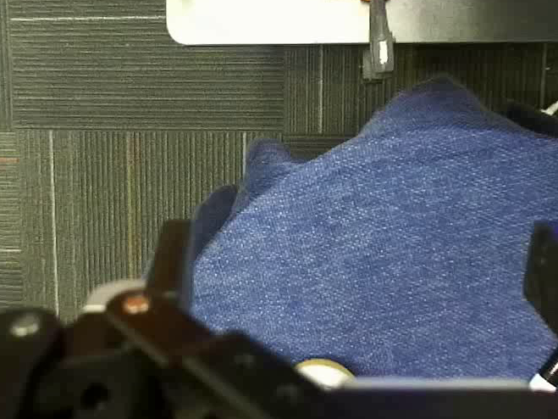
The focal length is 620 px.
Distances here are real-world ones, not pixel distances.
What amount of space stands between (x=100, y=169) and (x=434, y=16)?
98.9 cm

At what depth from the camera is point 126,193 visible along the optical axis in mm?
1362

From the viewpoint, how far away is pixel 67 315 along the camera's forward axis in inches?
56.49

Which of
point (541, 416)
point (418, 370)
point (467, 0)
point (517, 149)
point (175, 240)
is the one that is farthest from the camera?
point (418, 370)

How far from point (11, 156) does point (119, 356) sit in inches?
55.06

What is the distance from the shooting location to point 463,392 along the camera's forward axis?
9.9 cm

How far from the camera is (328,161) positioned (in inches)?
23.19

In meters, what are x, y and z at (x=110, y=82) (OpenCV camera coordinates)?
(-0.366, -0.275, 1.317)

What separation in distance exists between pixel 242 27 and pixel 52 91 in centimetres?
93.0

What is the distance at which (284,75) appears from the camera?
128.2 centimetres

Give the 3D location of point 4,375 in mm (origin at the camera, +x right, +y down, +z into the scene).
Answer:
(-42, 25, 94)

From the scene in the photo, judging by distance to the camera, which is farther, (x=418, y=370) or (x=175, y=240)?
(x=418, y=370)

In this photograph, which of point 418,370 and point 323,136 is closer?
point 418,370

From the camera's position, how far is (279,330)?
2.032ft

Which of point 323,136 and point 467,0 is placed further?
point 323,136

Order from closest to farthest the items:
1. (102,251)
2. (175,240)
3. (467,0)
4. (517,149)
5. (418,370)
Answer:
(175,240)
(467,0)
(517,149)
(418,370)
(102,251)

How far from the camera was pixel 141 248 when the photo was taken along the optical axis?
138.1cm

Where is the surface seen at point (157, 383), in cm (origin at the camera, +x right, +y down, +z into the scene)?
(-2.1, 3.1, 11.0)

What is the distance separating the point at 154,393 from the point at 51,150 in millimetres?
1347

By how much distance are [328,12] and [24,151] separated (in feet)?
3.420

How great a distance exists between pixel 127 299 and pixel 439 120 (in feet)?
1.628

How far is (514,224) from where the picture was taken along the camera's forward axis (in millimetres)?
578

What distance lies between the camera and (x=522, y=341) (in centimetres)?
60.1
